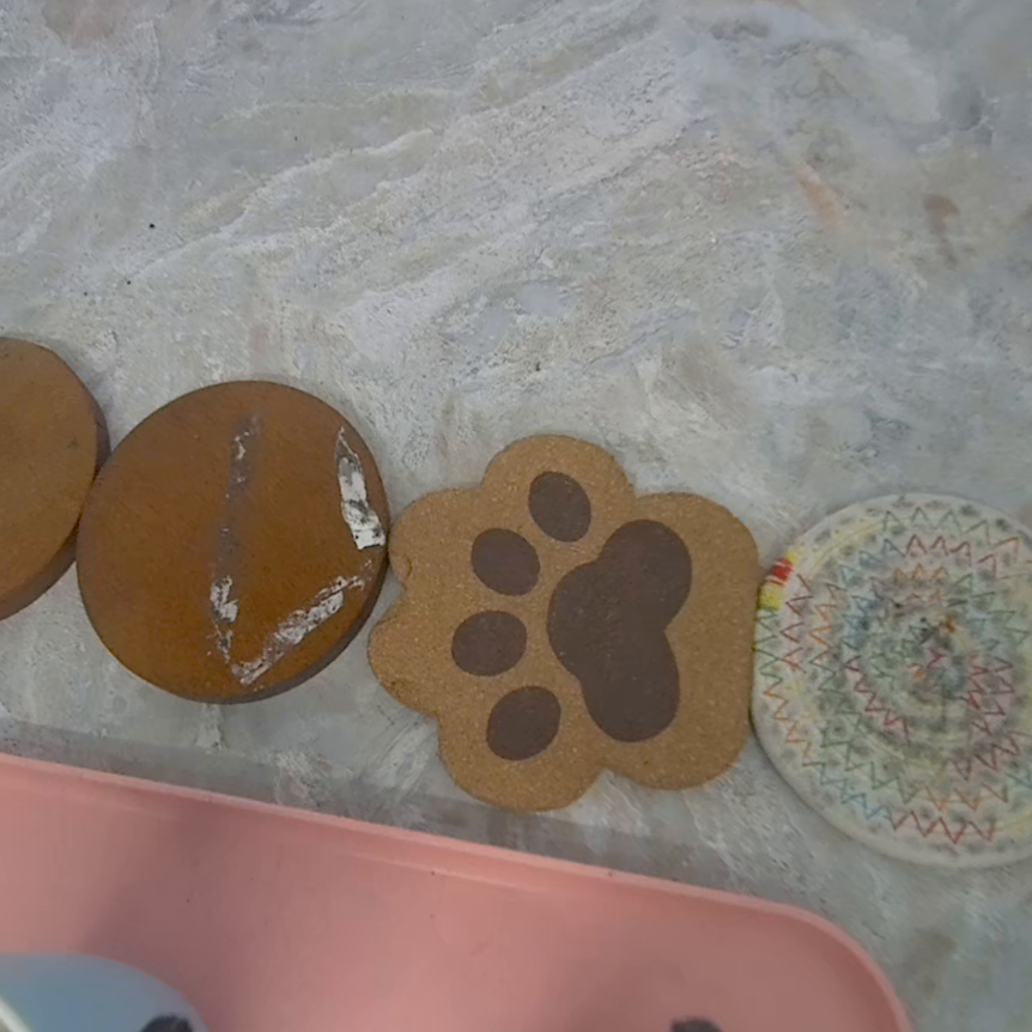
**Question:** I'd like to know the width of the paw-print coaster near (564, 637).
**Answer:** 0.118 metres

